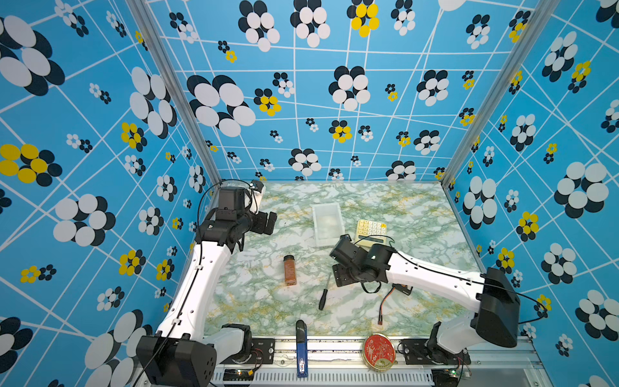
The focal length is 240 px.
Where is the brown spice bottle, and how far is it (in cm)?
(289, 263), 91.0 cm
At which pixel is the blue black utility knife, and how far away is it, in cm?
(301, 328), 75.9 cm
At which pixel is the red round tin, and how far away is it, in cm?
(379, 351), 71.8 cm
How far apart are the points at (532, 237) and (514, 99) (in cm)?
48.1
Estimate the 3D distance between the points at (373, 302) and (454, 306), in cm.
28.2
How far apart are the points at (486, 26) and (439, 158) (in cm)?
52.3
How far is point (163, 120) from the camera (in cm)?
84.3
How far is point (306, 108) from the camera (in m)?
0.963
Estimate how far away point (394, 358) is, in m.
0.706
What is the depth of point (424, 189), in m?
1.195
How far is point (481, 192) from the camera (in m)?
0.999
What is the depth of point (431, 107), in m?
0.958
